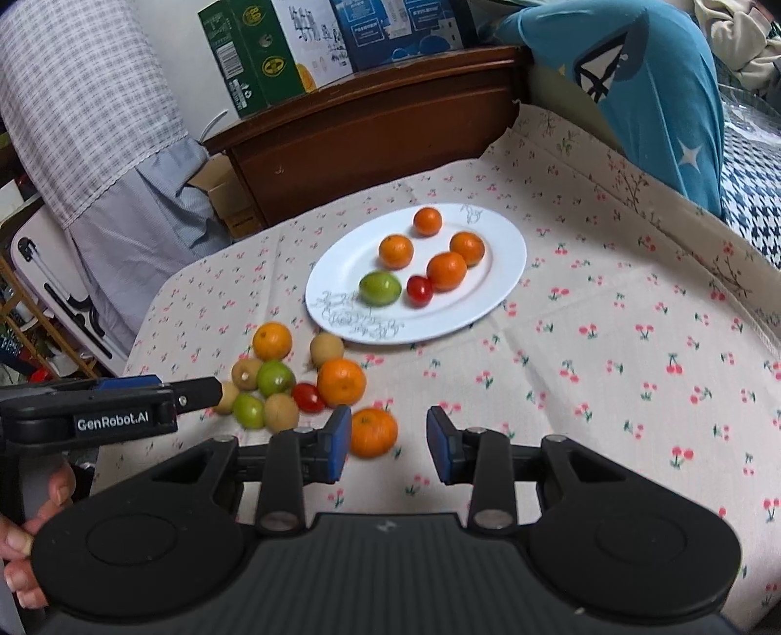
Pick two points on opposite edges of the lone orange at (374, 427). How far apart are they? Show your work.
Physical span ~ 3.0 cm
Edge pixels: (372, 458), (376, 407)
Apparent span = sqrt((376 - 372)**2 + (458 - 407)**2) = 51 px
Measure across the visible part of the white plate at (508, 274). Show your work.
Physical span ~ 20.3 cm
Edge pixels: (306, 309), (524, 239)
Apparent span = sqrt((524 - 306)**2 + (309 - 239)**2) = 229 px
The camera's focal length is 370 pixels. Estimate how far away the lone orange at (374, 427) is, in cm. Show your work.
Distance = focal length * physical span / apparent span = 370 * 3.0 / 51 = 21.8 cm
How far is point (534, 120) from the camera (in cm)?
38.6
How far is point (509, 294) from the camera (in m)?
0.278
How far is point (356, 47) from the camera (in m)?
0.574
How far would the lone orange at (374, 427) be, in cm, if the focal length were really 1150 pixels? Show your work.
Distance = focal length * physical span / apparent span = 1150 * 3.0 / 51 = 67.6 cm
